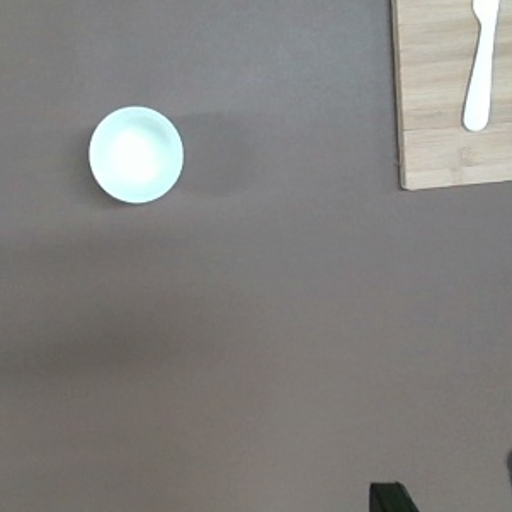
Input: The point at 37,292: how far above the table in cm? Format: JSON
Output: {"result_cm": 0.0}
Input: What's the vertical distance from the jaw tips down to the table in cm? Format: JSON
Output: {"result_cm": 46.8}
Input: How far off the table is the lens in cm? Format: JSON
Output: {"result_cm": 61.9}
